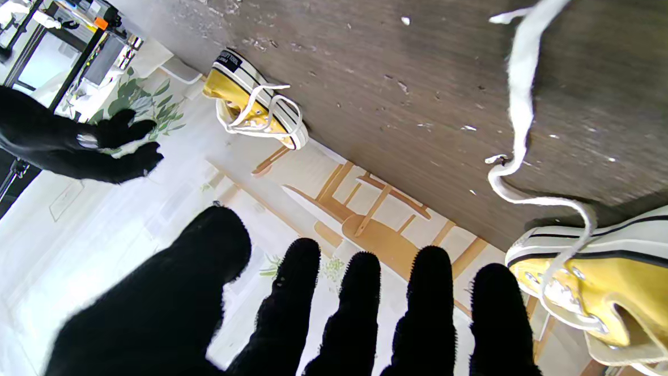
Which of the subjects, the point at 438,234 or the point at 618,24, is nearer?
the point at 618,24

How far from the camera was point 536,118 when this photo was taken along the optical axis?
14.3 centimetres

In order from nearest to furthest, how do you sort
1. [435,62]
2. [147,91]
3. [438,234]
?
[435,62] < [438,234] < [147,91]

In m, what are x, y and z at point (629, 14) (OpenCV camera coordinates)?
(0.077, -0.045, 0.083)

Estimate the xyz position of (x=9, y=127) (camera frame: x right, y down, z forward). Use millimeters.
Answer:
(-298, -55, 277)

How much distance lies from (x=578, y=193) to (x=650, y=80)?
99 millimetres

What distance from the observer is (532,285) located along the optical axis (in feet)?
0.792

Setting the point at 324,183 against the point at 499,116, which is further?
the point at 324,183

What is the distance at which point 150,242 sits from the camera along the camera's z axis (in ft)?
2.140

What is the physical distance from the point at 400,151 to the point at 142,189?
25.84 inches

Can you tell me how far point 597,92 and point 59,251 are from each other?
100.3 cm

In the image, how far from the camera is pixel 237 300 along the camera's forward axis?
1.782 ft

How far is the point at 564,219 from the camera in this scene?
0.221m

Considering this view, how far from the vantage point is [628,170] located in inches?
5.29

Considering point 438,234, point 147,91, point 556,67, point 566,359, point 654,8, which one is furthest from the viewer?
point 147,91

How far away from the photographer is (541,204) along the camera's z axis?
224 millimetres

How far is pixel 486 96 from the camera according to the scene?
0.510ft

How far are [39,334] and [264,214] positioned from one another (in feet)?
1.993

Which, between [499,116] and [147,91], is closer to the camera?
[499,116]

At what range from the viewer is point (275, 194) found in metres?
0.601

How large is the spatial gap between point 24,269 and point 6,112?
728mm

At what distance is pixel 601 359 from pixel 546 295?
4.7 cm

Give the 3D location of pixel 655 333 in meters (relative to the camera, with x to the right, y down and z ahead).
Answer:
(0.117, 0.053, 0.109)
